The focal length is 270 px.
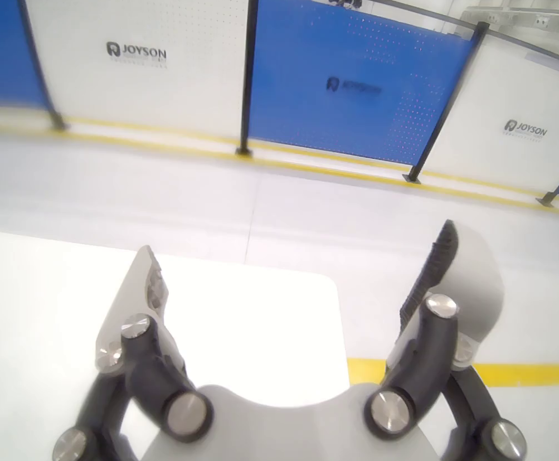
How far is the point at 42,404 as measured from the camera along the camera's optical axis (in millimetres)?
294

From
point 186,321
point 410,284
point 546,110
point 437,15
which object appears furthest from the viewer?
point 546,110

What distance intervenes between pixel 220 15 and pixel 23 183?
61.85 inches

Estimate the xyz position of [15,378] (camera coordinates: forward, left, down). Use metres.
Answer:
(0.310, 0.316, 0.177)

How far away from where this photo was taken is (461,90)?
182.7 centimetres

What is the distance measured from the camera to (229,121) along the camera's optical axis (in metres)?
2.087

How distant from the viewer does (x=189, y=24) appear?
170.3 cm

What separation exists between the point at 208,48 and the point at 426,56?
146.6 cm

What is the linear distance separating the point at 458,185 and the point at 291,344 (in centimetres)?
245.8

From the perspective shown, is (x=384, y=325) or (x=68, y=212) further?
(x=68, y=212)

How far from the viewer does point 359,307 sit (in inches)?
47.17

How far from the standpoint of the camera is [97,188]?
164.0cm

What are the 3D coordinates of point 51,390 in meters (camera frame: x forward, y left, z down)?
(0.306, 0.266, 0.186)

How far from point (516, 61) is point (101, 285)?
262.9 centimetres

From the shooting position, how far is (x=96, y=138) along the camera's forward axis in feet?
6.669

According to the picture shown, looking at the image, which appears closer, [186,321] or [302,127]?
[186,321]

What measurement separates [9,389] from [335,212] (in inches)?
62.60

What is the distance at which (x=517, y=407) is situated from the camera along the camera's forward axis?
0.926 meters

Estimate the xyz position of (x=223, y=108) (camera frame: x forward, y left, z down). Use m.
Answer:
(2.026, 0.423, -0.910)

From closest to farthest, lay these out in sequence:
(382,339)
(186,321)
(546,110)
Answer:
1. (186,321)
2. (382,339)
3. (546,110)

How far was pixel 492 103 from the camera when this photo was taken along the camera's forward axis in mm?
1866

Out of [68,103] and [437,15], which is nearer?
[437,15]

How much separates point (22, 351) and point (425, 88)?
7.718 feet
